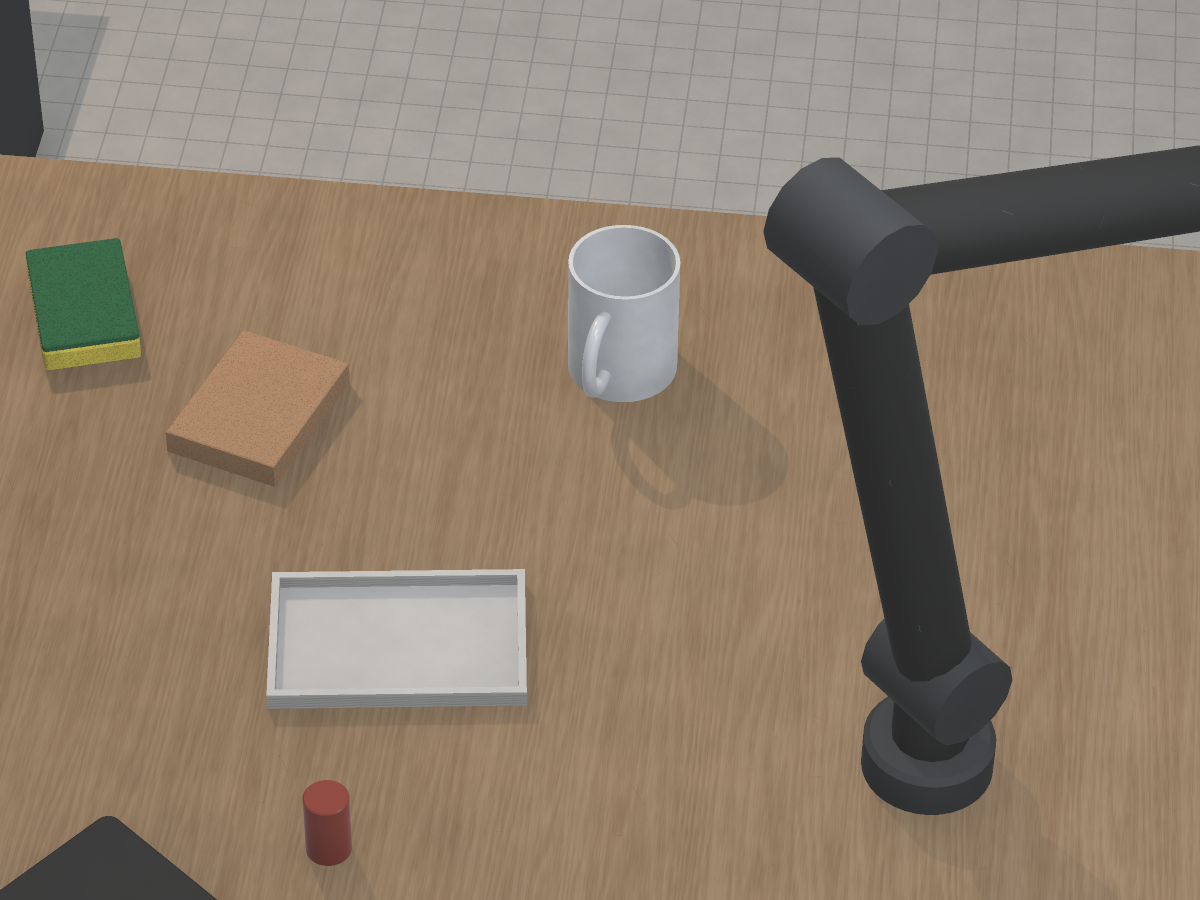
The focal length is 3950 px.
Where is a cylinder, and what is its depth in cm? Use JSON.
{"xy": [327, 822], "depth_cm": 246.4}
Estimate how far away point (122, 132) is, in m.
4.480
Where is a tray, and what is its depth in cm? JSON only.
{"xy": [397, 639], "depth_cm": 263.0}
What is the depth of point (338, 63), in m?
4.572
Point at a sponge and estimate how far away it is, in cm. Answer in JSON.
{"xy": [83, 304], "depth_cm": 283.1}
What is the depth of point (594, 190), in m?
4.415
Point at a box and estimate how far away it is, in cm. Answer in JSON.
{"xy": [258, 408], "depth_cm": 276.2}
